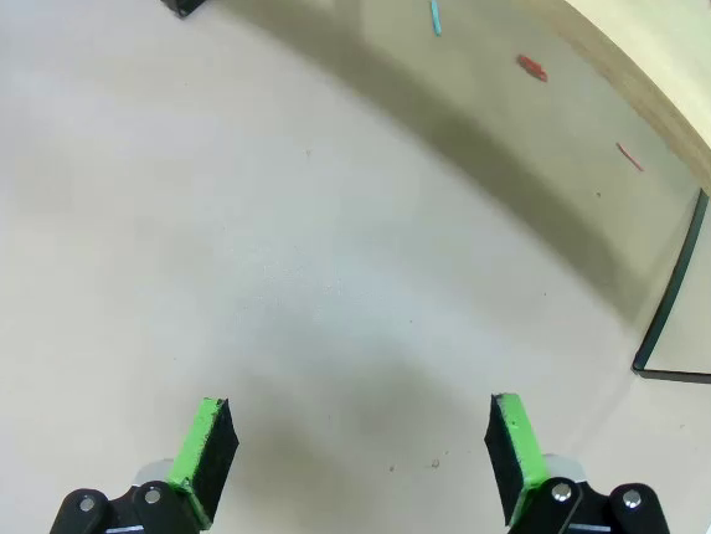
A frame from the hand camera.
The distance from the camera to the surface at (87, 421) is 8.4 inches.
The z-distance from the camera to the surface at (433, 109) is 10.4 inches.
Of the pair the surface at (298, 266) and the surface at (592, 10), the one farther out is the surface at (298, 266).
Seen from the camera, the surface at (444, 44) lies at a depth of 10.7 inches.
From where the picture was taken, the surface at (601, 126) is about 11.1 inches away.
